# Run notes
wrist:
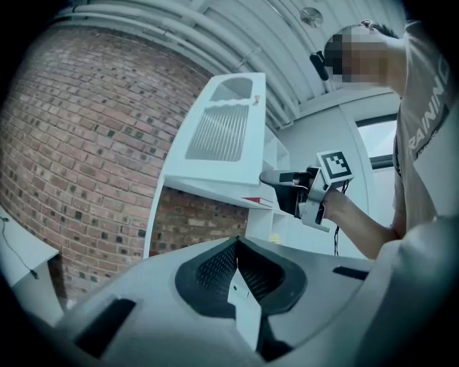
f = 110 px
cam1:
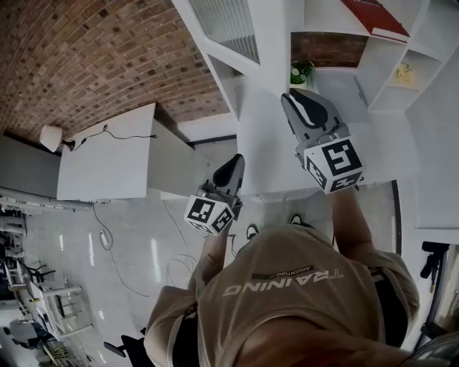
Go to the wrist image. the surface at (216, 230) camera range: 760 millimeters
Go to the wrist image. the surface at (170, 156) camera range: 326 millimeters
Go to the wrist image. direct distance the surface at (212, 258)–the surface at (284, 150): 1161 millimeters
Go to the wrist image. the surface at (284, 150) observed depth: 1013 millimeters
